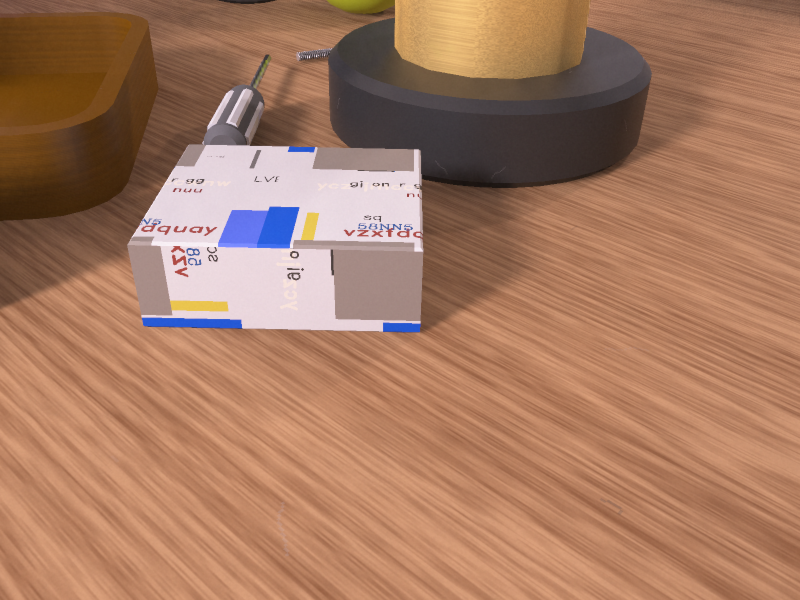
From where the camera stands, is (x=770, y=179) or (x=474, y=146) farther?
(x=770, y=179)

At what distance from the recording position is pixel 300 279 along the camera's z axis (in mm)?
212

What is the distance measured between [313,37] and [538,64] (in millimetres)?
212

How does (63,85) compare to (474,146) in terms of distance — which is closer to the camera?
(474,146)

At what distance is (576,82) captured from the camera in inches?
11.90

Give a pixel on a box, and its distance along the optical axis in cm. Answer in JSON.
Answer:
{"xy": [284, 240], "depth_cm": 20.8}

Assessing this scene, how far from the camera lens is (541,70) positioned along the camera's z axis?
0.307 m

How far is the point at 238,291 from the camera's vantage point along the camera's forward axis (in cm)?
21.4

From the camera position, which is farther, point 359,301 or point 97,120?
point 97,120

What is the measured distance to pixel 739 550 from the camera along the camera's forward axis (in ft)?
0.528

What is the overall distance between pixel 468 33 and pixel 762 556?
0.212 metres

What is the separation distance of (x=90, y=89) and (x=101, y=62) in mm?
27

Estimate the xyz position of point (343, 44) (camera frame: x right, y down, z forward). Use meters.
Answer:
(-0.025, -0.112, 0.340)

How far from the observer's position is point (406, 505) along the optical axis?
0.169 meters

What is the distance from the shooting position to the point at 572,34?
308mm

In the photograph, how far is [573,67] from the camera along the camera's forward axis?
31.8cm

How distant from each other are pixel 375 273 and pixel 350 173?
48 mm

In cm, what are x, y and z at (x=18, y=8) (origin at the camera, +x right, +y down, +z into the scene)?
(-25.5, -19.5, 52.0)
